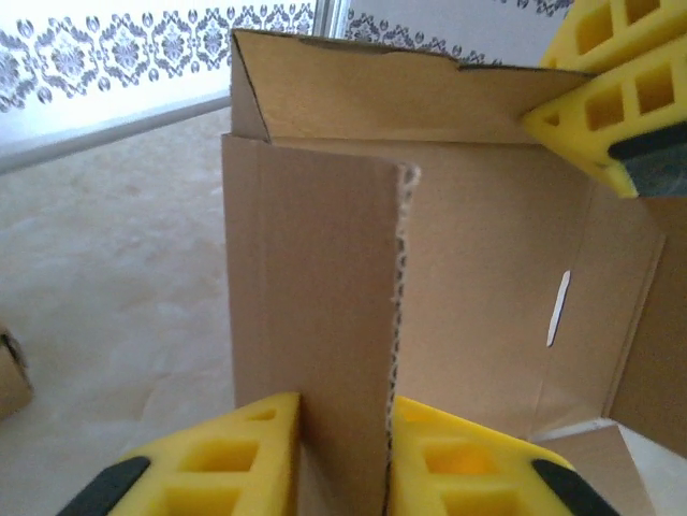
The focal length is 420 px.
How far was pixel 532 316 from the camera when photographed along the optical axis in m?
0.200

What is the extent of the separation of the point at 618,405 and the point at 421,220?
18.2 cm

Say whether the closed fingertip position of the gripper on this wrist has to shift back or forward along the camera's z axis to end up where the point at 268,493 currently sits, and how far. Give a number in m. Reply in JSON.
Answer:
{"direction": "back", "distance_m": 0.037}

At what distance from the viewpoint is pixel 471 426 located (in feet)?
0.247

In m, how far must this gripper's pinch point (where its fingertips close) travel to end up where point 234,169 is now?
0.065

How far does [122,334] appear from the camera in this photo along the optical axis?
0.261m

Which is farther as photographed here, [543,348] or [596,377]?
[596,377]

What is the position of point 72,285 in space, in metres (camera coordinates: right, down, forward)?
(-0.178, 0.016, 0.282)

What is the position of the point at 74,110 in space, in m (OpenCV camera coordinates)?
(-0.258, -0.149, 0.412)

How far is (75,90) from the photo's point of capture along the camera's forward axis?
0.404 meters

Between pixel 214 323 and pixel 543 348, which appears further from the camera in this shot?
pixel 214 323

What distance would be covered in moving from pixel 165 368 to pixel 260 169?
0.198m

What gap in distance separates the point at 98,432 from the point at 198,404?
0.050 meters

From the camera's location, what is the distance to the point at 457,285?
0.178m

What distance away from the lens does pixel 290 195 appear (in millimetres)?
79

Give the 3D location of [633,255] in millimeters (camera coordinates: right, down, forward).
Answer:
(149, -3, 210)

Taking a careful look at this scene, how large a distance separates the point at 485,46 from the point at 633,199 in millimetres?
452

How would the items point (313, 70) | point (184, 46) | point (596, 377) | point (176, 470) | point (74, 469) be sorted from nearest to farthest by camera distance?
point (176, 470) → point (313, 70) → point (74, 469) → point (596, 377) → point (184, 46)

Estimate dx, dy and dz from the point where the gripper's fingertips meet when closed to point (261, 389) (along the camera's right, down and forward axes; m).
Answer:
(-0.021, 0.000, 0.018)

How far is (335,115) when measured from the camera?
12.4 centimetres

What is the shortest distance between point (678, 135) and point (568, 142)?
0.027 m

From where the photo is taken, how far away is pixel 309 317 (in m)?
0.079

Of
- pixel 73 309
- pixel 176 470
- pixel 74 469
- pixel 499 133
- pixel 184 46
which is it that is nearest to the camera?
pixel 176 470

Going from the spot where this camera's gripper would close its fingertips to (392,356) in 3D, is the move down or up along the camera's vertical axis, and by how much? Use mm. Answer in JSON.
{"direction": "up", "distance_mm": 21}

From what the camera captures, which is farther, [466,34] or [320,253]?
[466,34]

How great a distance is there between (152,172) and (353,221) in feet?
1.274

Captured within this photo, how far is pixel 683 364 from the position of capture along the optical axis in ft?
0.700
